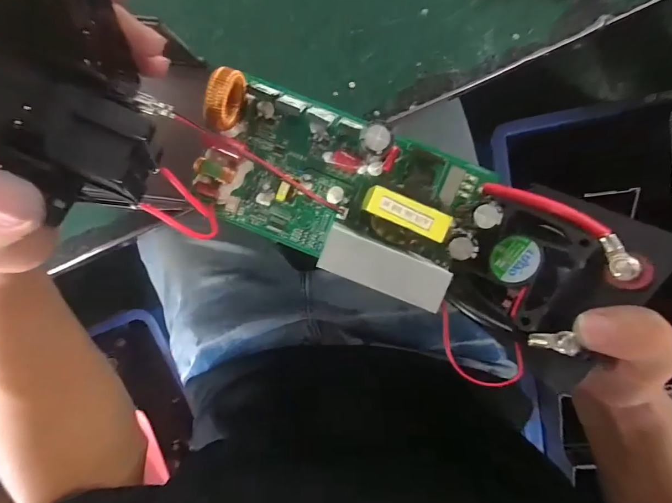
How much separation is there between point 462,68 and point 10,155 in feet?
0.772

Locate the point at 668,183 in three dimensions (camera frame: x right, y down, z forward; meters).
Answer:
(0.411, -0.086, 0.450)

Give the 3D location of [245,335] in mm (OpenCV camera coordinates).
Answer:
(-105, 96, 412)

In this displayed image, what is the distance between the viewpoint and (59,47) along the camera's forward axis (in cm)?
11.1

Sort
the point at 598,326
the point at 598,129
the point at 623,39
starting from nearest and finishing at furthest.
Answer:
the point at 598,326 → the point at 598,129 → the point at 623,39

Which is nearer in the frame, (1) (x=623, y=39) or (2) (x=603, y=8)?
(2) (x=603, y=8)

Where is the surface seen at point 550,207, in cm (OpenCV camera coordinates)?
(12.4, -2.6, 21.0)

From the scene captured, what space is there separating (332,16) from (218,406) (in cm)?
38.2

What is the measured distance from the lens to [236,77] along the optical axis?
200 mm

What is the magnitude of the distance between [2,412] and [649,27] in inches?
47.41

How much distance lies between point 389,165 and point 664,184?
443mm

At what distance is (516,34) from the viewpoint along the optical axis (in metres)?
0.218

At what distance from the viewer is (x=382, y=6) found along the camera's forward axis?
0.218 m

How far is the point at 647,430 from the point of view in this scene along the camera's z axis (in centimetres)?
23.9

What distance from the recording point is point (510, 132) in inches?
20.91

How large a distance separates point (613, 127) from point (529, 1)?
35.3cm

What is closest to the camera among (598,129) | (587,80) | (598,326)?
(598,326)

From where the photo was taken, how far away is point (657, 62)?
2.499ft

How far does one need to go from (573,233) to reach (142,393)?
956mm

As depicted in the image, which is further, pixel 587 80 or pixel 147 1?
pixel 587 80

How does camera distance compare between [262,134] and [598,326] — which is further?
[262,134]

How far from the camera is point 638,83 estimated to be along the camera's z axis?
800 millimetres

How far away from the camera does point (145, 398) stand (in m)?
0.861
